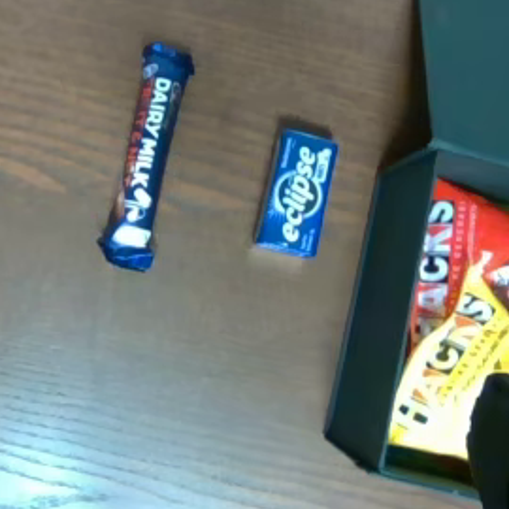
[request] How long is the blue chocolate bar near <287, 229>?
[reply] Around 8 cm long.
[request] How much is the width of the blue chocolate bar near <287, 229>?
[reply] Looks like 4 cm.
